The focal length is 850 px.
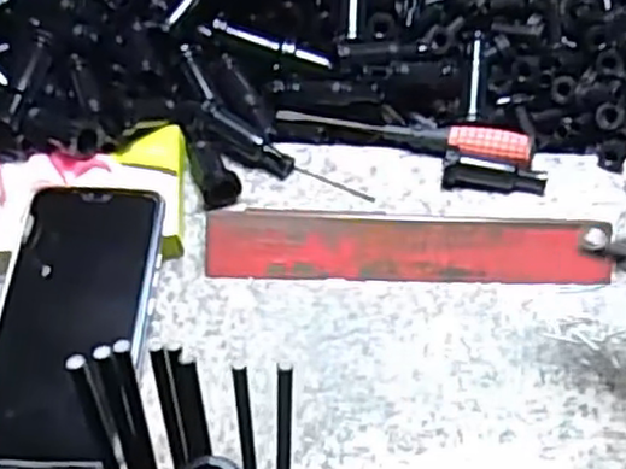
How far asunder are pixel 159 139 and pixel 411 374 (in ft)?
0.729

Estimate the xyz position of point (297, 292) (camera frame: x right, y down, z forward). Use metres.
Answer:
(-0.008, 0.033, 0.487)

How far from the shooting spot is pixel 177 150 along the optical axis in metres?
0.541

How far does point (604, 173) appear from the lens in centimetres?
53.8

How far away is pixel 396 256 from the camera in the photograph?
0.486 metres

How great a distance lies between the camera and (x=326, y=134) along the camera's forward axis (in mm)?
566

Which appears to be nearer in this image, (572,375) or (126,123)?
(572,375)

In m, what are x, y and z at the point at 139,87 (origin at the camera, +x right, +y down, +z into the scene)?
(-0.110, -0.095, 0.570)

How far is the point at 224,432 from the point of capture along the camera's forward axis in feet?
1.405

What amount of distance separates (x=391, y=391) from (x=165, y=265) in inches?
6.02

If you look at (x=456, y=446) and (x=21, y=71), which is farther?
(x=21, y=71)

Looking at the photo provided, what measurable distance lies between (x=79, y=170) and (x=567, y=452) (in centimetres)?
32.4

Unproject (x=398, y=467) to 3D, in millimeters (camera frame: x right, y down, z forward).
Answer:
(43, 114, 412)

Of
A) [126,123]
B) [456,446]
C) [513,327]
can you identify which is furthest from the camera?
[126,123]

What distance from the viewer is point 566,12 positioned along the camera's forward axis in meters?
0.570

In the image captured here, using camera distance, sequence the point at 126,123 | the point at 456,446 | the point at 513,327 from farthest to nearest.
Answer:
the point at 126,123
the point at 513,327
the point at 456,446

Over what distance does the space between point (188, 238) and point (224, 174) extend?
1.74 inches

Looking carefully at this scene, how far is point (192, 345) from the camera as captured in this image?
0.464 metres

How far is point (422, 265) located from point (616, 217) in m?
0.135

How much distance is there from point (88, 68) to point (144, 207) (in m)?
0.120

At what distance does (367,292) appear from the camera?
0.483 meters

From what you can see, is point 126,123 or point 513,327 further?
point 126,123

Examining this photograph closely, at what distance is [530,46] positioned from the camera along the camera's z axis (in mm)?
576
